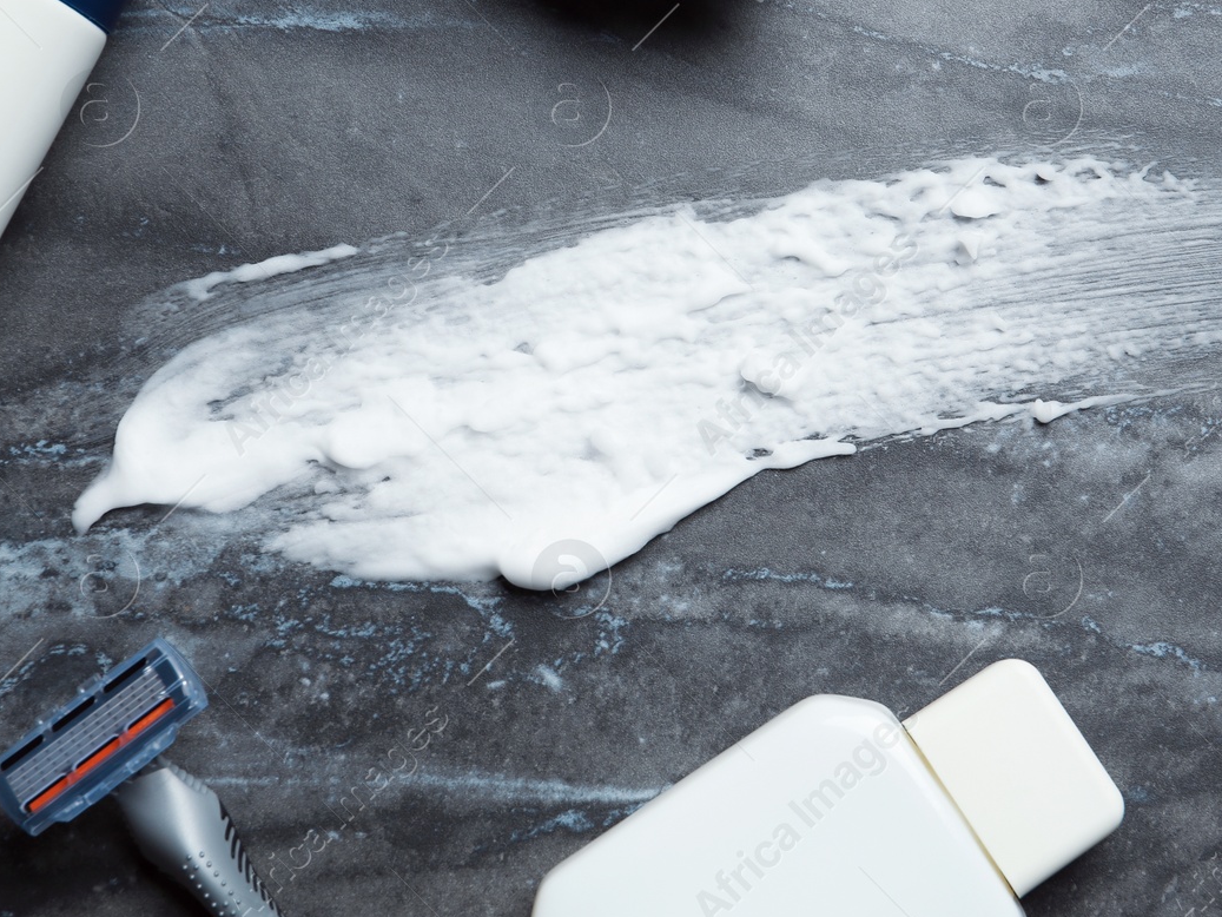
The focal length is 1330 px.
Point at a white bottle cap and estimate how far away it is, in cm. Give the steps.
Location: (1017, 771)
Edges: (960, 685), (1074, 858)
Apparent size = sqrt((1074 - 960)**2 + (858 - 685)**2) = 207 px
True size ~ 3.7 cm
Depth = focal length * true size / apparent size = 1330 * 3.7 / 207 = 23.8 cm
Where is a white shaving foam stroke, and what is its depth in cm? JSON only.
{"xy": [706, 358], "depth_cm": 26.6}
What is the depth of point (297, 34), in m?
0.263
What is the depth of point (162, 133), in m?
0.260
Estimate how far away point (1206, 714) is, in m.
0.268
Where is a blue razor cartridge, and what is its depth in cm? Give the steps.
Location: (97, 739)
Edges: (5, 811), (191, 666)
Apparent size = sqrt((191 - 5)**2 + (811 - 666)**2) = 236 px
True size ~ 3.9 cm
Depth = focal length * true size / apparent size = 1330 * 3.9 / 236 = 22.0 cm
